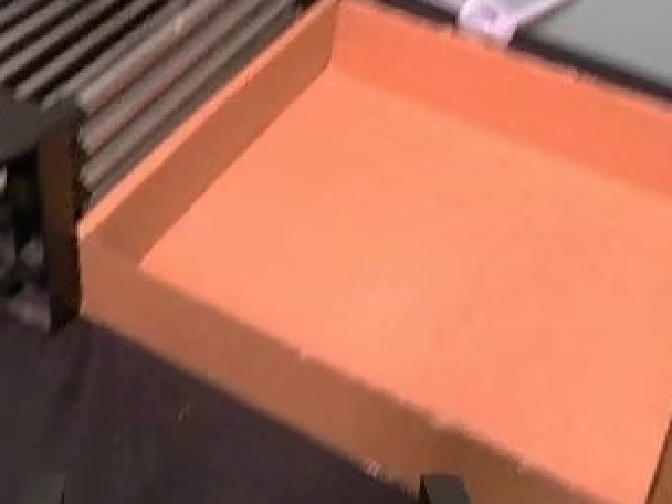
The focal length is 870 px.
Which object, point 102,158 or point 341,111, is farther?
point 341,111

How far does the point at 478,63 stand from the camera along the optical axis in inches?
15.84

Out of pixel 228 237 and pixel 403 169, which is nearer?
pixel 228 237

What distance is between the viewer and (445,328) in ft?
1.061

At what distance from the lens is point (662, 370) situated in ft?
1.063

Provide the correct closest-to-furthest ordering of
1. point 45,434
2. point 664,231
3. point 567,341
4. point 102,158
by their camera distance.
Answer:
point 45,434
point 102,158
point 567,341
point 664,231

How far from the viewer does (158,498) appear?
25.5 centimetres

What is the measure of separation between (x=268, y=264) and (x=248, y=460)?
0.285 feet

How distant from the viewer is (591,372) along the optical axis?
0.318m

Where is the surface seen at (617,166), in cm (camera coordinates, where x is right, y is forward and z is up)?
(12.1, 40.0, 3.7)

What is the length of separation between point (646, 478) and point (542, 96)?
0.177 meters

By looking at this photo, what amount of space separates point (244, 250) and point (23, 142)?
4.84 inches

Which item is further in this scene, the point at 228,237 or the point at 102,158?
the point at 228,237

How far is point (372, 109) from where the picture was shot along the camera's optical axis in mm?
415

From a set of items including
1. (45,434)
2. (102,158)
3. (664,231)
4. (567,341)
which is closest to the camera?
(45,434)

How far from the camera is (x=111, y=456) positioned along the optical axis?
0.262 metres

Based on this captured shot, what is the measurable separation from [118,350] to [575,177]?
0.217m

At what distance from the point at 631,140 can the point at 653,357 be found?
0.107m

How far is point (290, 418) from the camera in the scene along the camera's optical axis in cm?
28.1

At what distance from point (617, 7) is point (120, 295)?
31.3 cm

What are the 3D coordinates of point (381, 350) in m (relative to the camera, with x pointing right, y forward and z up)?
(0.015, 0.311, -0.034)

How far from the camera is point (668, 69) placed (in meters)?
0.472

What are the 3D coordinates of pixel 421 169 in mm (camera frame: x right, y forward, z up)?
(36, 386, 36)
